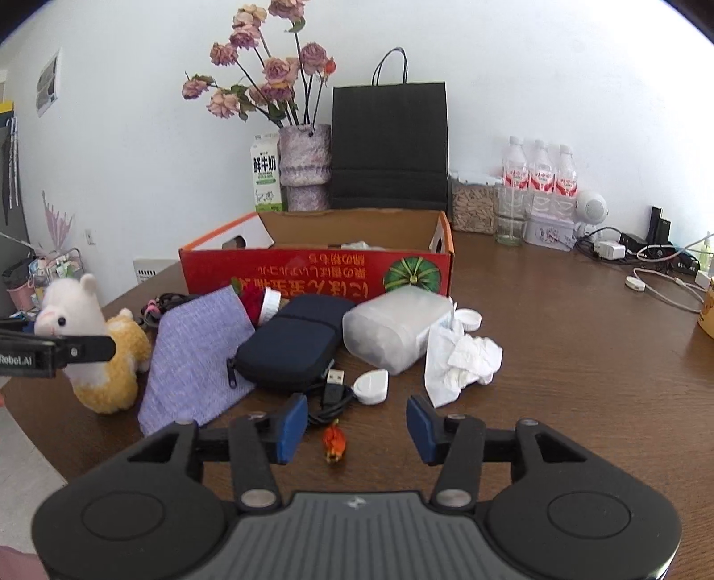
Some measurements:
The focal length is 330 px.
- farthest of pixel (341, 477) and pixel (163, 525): Pixel (341, 477)
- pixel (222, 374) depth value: 10 inches
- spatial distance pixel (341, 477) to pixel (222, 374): 5 inches
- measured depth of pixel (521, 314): 14 inches
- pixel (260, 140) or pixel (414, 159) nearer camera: Pixel (414, 159)
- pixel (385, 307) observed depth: 11 inches
